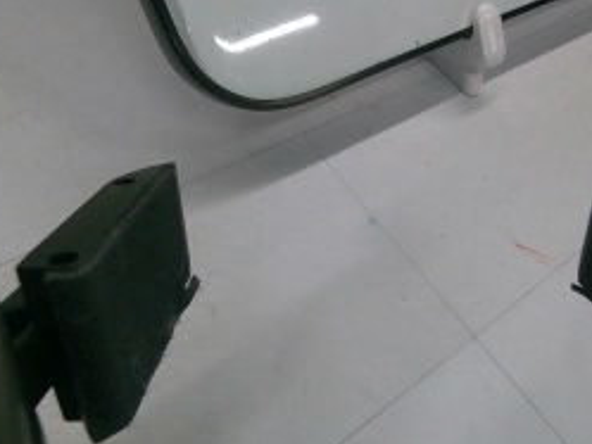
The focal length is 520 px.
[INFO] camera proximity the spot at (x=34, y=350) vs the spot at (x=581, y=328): the spot at (x=34, y=350)
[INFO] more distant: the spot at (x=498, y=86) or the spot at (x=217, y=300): the spot at (x=498, y=86)
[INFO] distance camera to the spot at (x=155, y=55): 20.1cm
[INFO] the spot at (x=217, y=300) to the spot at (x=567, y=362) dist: 10.9cm
